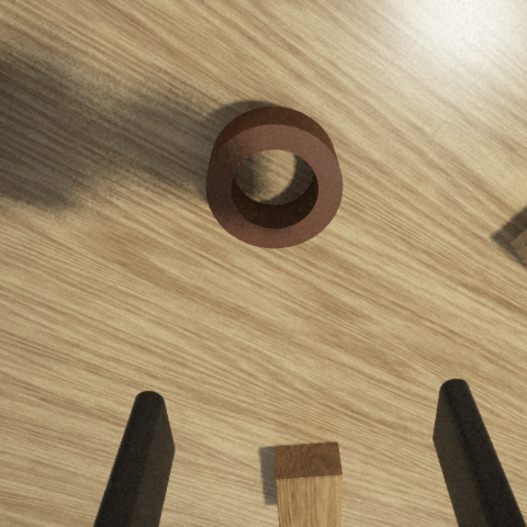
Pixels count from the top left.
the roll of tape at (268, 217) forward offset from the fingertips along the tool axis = 97mm.
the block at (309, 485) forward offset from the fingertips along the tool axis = 96mm.
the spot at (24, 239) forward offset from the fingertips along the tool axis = 105mm.
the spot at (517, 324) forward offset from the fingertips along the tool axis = 117mm.
